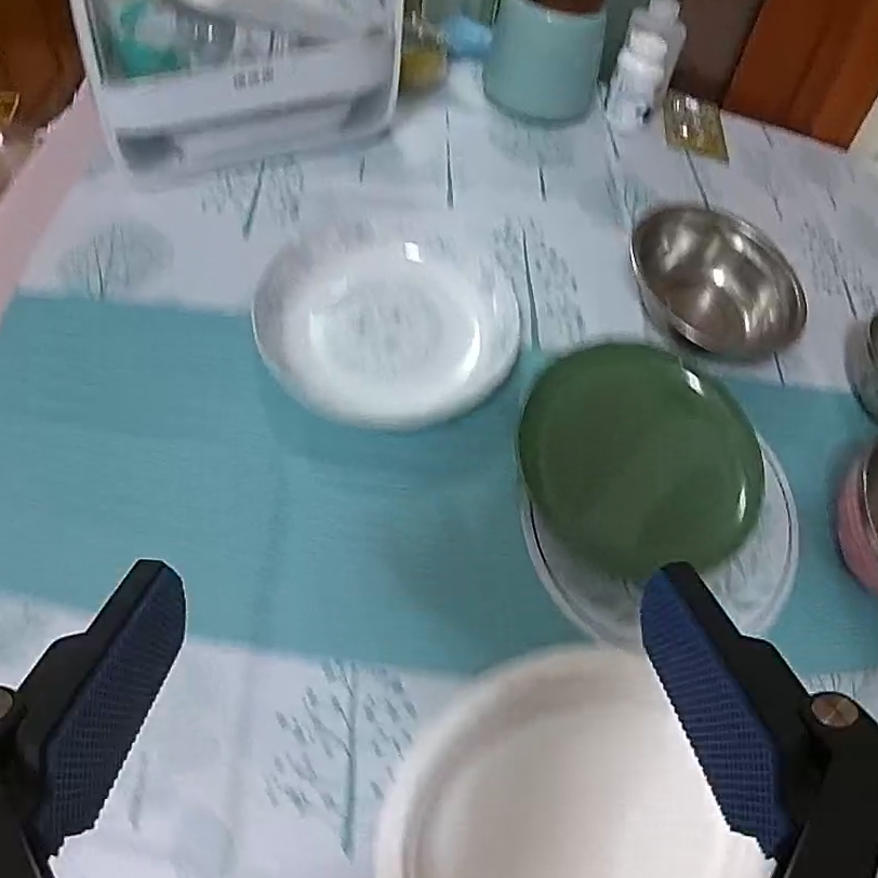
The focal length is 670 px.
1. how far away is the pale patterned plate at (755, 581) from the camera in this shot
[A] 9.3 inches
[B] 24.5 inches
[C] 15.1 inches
[C]
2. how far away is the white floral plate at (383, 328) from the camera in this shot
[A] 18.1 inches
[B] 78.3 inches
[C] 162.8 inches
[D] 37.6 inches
[A]
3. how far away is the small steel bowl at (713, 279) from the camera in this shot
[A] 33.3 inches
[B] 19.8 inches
[B]
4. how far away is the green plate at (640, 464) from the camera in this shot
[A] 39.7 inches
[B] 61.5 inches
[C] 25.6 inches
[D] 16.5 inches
[D]
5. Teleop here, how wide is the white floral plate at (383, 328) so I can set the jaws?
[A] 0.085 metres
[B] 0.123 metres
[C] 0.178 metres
[C]
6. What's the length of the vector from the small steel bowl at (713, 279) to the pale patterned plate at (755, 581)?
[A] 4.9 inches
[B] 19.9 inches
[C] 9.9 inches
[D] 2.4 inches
[C]
